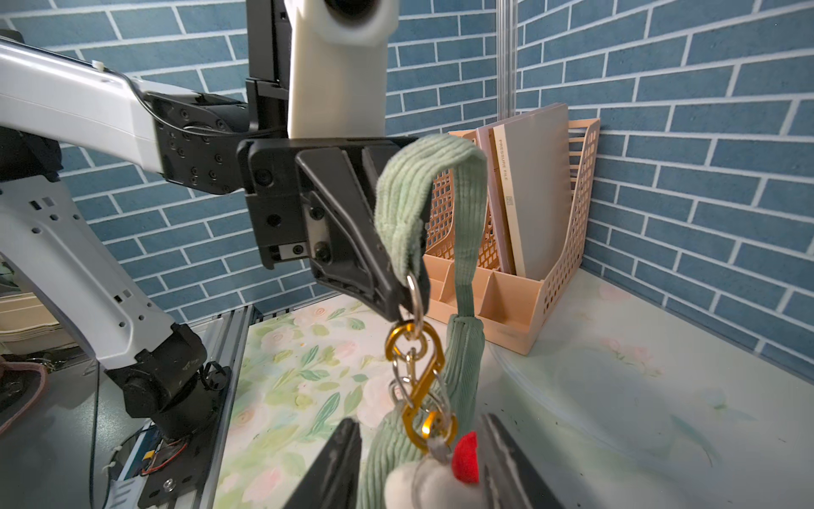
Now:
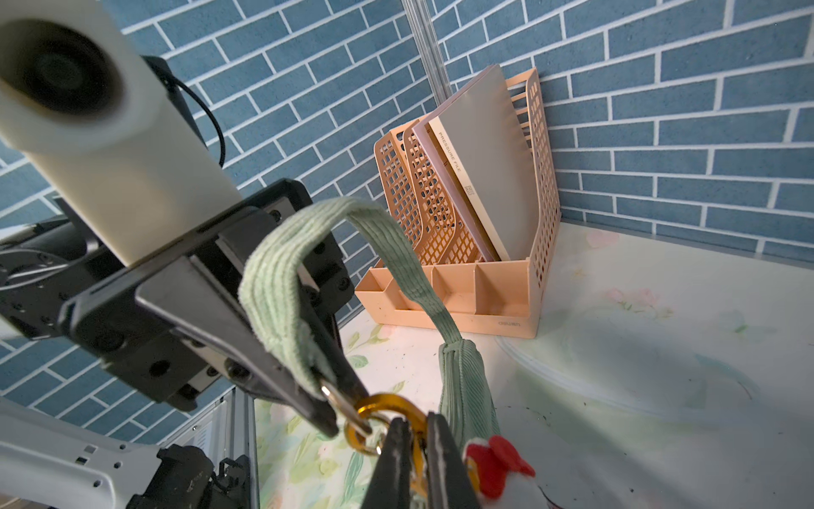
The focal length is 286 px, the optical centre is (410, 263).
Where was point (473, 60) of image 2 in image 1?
[544, 95]
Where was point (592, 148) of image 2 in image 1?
[629, 208]
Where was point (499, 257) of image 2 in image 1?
[515, 273]
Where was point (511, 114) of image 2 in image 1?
[564, 153]
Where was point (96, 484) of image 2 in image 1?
[121, 324]
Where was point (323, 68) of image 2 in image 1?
[409, 56]
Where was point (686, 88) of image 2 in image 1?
[731, 179]
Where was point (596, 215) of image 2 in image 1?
[614, 273]
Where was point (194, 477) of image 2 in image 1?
[191, 360]
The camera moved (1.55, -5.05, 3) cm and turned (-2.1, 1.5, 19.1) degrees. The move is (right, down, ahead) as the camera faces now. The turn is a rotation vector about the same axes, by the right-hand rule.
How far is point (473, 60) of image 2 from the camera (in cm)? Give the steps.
Same point in image 1: (544, 95)
Lens distortion: small, but non-square pixels can throw off triangulation
Estimated depth ≈ 59.1 cm
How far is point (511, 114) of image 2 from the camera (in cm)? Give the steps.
Same point in image 1: (564, 153)
Lens distortion: small, but non-square pixels can throw off triangulation
Estimated depth ≈ 49.3 cm
